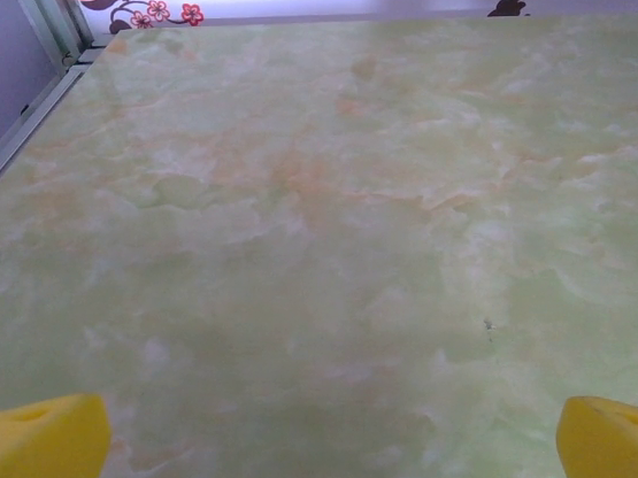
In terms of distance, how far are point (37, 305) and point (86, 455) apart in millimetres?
147

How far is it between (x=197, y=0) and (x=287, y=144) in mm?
226

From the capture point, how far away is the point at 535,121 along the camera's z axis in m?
0.273

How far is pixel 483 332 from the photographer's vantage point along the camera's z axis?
0.180 meters

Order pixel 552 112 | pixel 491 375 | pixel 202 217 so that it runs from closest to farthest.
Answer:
pixel 491 375
pixel 202 217
pixel 552 112

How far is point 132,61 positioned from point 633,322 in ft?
1.230

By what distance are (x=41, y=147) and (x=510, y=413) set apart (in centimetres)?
30.6

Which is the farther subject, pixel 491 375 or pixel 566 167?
pixel 566 167

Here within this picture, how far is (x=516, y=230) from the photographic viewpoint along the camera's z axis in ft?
0.707

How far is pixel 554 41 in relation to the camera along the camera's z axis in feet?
1.101

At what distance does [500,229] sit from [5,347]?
229 mm

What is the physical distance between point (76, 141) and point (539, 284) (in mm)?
284

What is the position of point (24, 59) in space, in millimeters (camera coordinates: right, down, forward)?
(-254, -155, 393)

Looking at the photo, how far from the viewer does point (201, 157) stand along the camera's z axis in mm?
271

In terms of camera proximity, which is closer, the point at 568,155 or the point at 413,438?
the point at 413,438

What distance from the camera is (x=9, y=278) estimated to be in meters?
0.219

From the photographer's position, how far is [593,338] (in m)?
0.175

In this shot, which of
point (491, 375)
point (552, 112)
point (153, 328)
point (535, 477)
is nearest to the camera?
point (535, 477)

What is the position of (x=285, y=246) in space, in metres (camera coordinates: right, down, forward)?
(-0.016, 0.004, 0.219)

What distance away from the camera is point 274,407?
16.7 cm

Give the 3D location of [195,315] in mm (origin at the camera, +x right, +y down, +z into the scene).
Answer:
(-53, 33, 196)

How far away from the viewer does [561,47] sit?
33.0 cm

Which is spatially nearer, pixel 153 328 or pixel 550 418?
pixel 550 418
